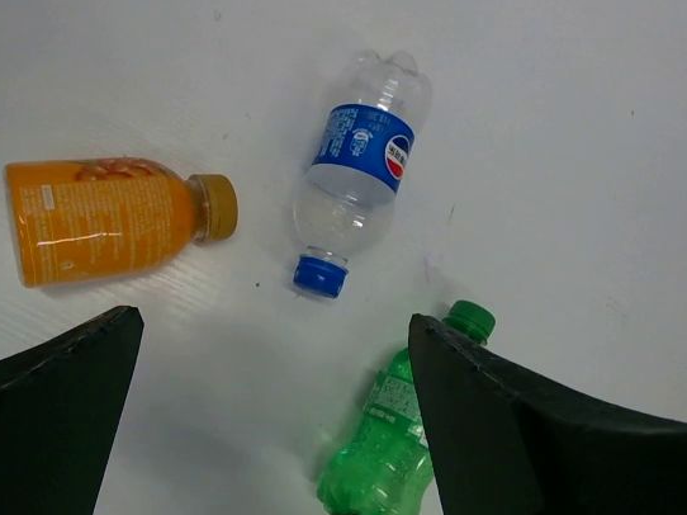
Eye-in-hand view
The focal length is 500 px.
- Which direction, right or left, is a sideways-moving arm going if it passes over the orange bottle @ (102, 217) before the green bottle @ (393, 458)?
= right
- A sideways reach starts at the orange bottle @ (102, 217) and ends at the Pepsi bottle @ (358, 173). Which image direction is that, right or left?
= right
